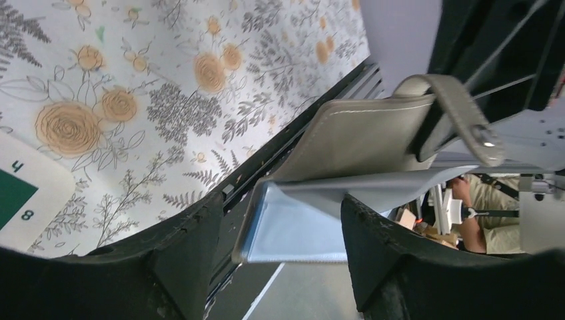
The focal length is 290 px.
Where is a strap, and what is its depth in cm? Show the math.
Location: (454, 99)
Edges: (409, 77), (502, 144)
Apparent size = √((502 - 409)² + (144 - 77)²) = 115 px
Actual size ≈ 4.4 cm
Distance = focal length · actual size / apparent size = 290 · 4.4 / 115 = 11.1 cm
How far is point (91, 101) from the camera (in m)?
0.220
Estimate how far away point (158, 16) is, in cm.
26.5
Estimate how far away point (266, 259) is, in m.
0.187
